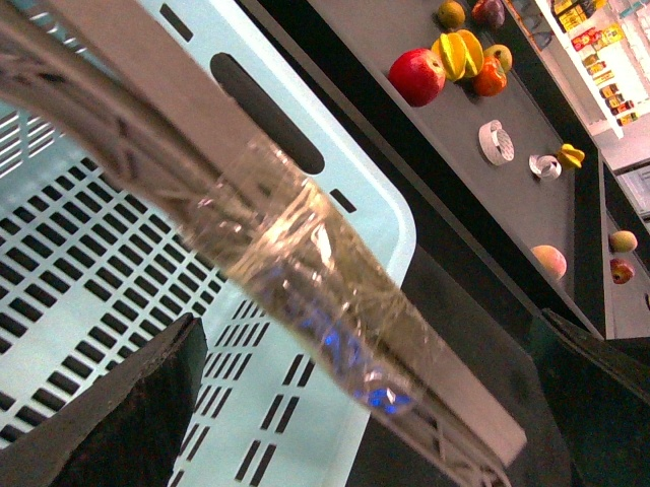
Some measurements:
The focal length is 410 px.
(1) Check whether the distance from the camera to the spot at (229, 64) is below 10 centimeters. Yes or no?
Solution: no
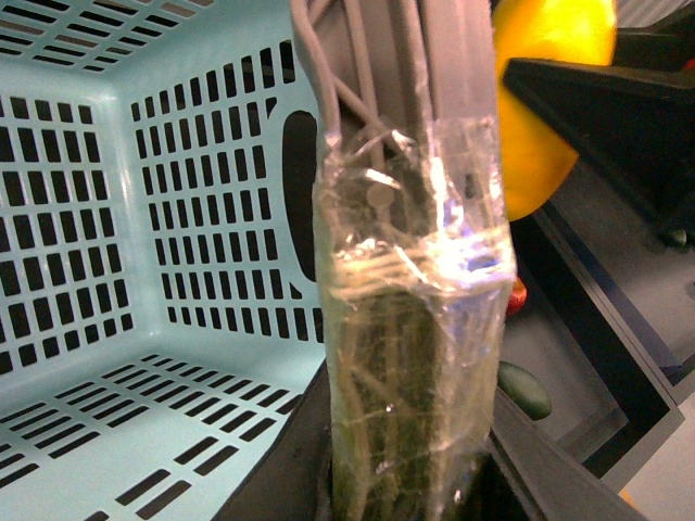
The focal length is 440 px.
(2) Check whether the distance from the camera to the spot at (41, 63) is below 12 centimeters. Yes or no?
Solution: no
